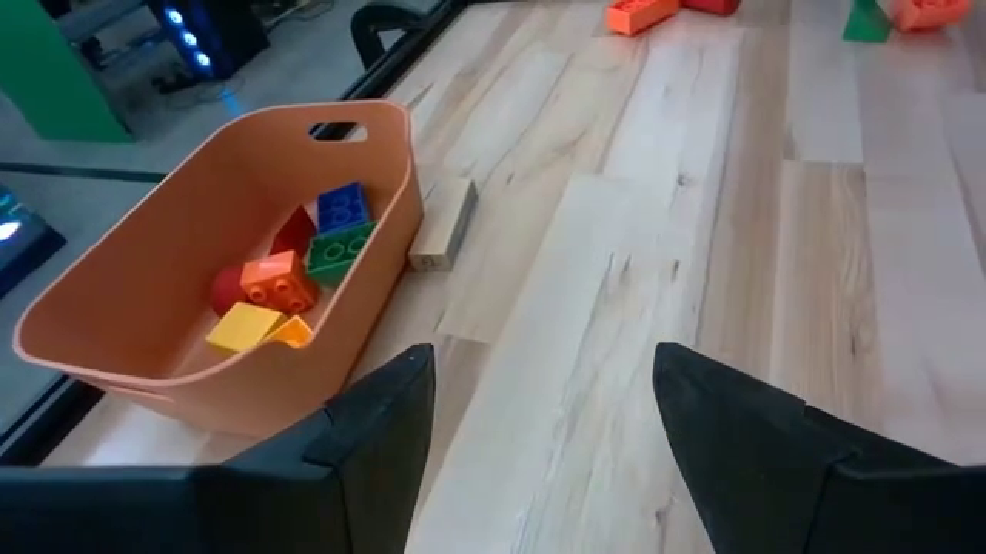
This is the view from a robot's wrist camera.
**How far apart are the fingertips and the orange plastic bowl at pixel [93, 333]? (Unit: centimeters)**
26.8 centimeters

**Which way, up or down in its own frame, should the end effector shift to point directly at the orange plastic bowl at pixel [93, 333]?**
down

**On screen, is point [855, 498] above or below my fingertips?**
below

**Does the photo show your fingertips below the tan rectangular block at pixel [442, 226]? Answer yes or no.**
yes

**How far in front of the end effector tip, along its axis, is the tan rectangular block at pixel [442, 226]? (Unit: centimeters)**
21.6 centimeters

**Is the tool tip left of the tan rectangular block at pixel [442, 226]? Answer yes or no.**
no

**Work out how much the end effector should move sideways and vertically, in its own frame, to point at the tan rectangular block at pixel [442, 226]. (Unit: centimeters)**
4.6 centimeters left; 2.1 centimeters down

